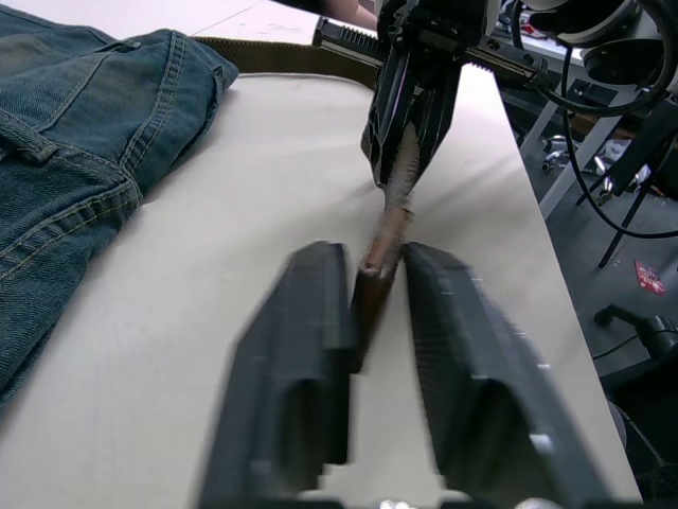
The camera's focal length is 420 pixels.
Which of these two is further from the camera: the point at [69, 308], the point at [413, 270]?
The point at [69, 308].
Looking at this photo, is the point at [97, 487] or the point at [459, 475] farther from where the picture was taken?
The point at [97, 487].
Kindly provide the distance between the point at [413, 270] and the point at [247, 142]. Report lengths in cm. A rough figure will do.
24 cm.
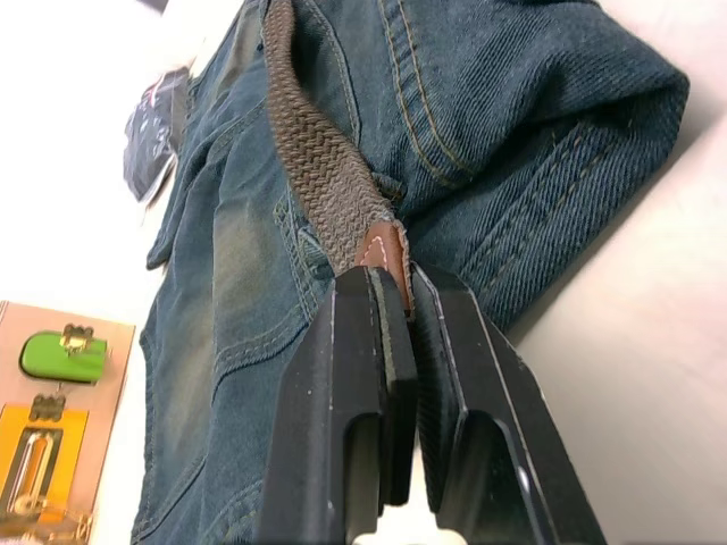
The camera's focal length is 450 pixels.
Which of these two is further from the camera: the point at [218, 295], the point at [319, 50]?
The point at [218, 295].
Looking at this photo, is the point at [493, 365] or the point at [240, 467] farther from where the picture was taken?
The point at [240, 467].
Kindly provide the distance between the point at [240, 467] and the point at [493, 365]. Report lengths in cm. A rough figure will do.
15 cm.
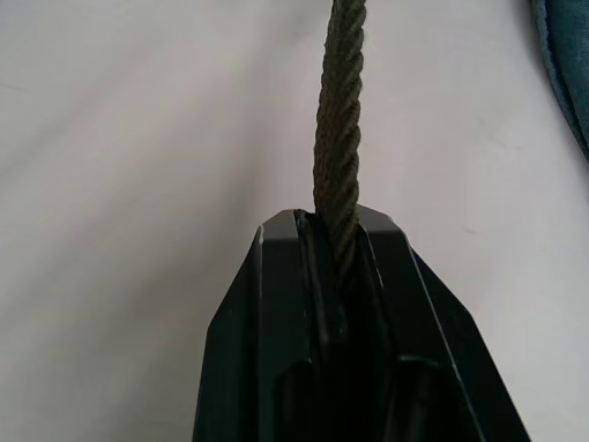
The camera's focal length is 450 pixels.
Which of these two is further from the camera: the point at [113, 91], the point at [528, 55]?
The point at [528, 55].
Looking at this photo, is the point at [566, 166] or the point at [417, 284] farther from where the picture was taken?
The point at [566, 166].
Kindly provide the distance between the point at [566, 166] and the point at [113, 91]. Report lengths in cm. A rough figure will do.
19 cm.
